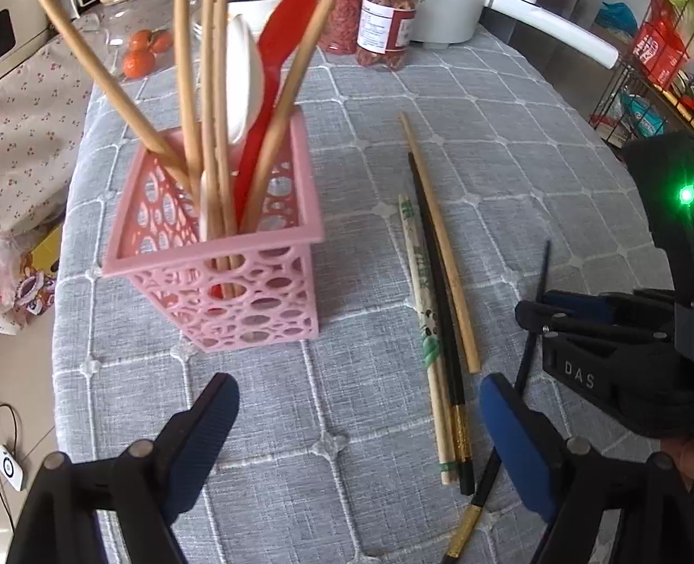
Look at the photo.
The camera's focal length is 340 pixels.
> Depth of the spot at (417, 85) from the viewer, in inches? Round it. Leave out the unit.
12
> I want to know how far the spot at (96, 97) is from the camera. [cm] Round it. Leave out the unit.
30
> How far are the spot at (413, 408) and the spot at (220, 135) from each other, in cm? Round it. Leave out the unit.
16
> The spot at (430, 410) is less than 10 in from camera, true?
yes
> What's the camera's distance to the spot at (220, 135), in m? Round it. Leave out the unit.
0.11
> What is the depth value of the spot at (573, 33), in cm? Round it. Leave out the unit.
29
